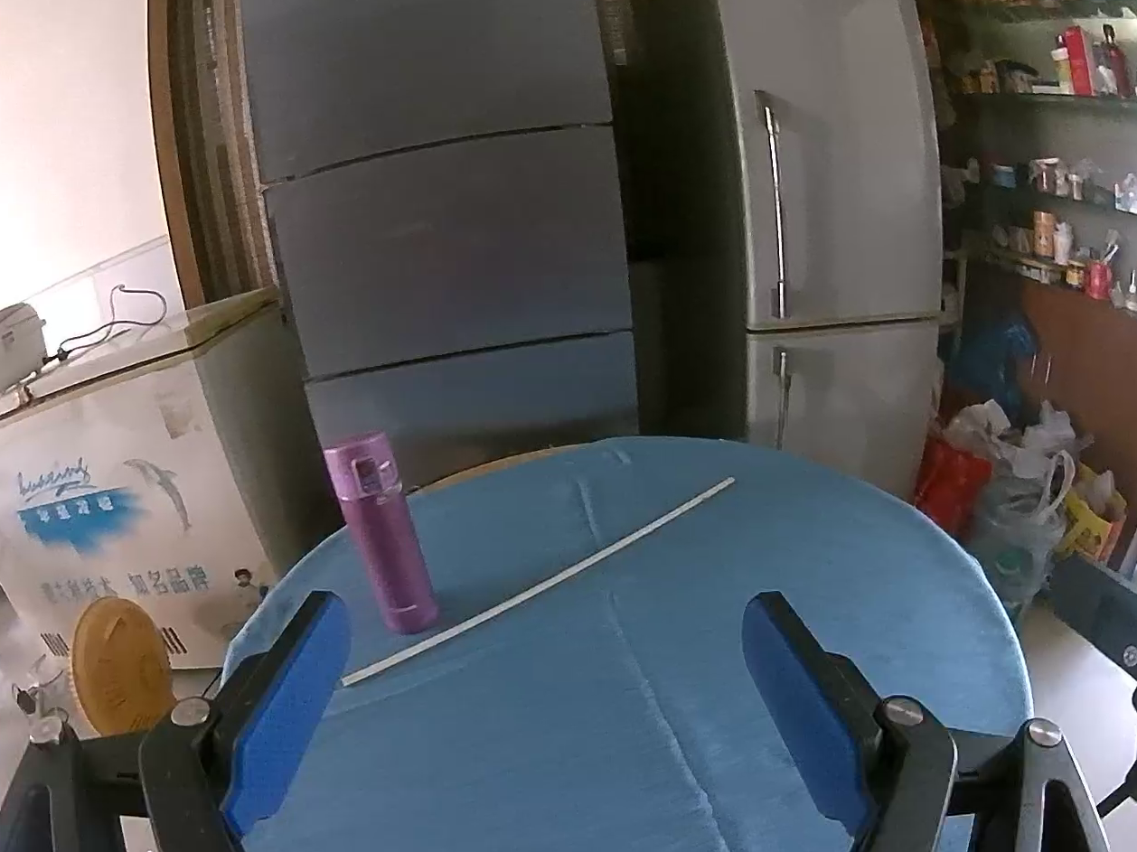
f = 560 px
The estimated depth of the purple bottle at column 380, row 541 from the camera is 513 millimeters.
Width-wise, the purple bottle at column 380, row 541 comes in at 60 millimeters.
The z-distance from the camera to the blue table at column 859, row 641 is 469 millimeters.
